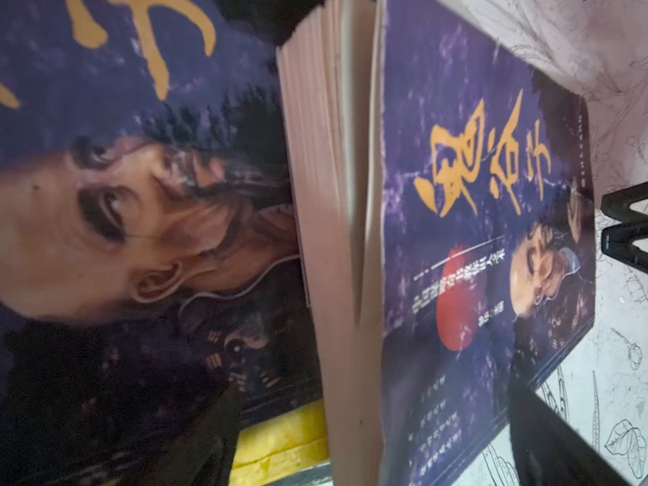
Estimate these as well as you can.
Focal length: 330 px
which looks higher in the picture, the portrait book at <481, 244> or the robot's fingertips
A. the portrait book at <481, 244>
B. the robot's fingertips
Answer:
A
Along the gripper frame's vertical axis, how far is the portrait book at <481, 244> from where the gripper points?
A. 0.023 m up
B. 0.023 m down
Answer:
A
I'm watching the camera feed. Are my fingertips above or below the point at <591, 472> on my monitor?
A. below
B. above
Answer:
B
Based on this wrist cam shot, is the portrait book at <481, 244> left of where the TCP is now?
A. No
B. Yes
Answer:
A
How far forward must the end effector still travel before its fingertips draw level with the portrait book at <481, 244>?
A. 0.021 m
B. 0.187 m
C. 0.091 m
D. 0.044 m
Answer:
D
